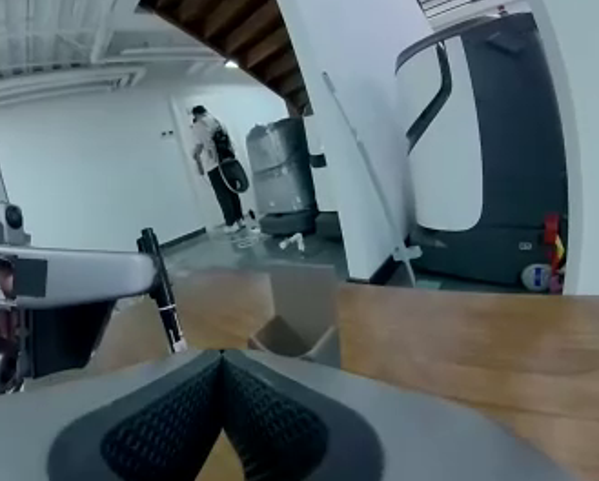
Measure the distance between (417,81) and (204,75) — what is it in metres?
3.639

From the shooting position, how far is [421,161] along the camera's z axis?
1236 mm

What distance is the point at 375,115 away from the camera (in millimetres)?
1391

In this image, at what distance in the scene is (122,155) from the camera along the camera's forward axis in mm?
2821

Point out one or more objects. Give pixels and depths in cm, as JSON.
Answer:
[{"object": "holder", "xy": [297, 330], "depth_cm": 31.4}, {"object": "pen", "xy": [164, 294], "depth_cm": 14.1}]

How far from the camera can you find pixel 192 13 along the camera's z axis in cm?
187.0

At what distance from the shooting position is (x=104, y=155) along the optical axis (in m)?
2.656

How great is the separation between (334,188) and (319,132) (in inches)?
10.23

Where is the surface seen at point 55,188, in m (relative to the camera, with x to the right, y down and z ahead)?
(-2.708, -0.540, 2.262)

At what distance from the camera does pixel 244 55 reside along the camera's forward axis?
2.433 m

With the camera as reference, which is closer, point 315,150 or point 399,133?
point 399,133

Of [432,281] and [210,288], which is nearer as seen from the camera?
[210,288]

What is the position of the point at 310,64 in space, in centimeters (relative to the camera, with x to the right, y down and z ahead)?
(7.9, -73.7, 104.9)

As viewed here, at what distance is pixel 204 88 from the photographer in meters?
3.586

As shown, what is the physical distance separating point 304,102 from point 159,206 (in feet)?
7.523

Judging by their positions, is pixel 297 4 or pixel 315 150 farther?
pixel 315 150

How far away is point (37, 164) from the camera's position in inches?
81.96

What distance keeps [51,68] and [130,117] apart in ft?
3.869
